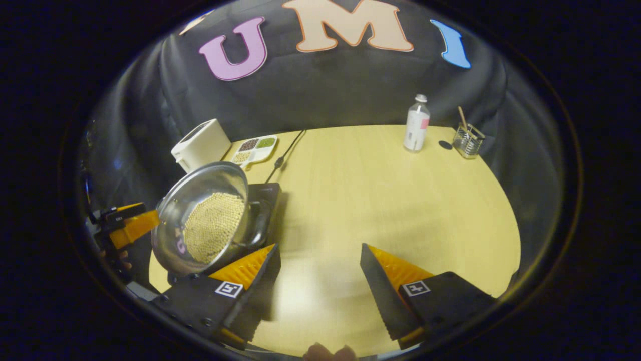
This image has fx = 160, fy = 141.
Tell me the distance from the viewpoint to pixel (367, 146). Roughly is fine. Don't use digits.
Answer:
forty-seven centimetres
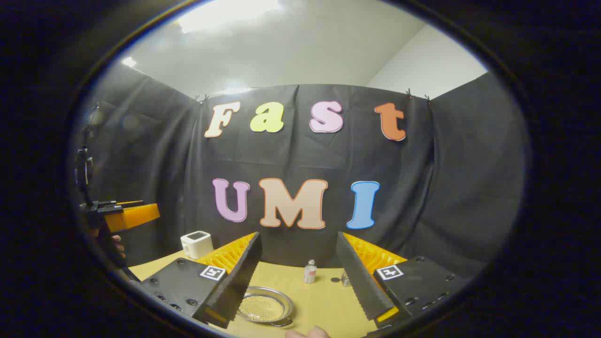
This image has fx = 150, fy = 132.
Tell me the distance from the viewpoint to pixel (330, 268). Roughly is fine. Don't use digits.
Answer:
seventy-five centimetres
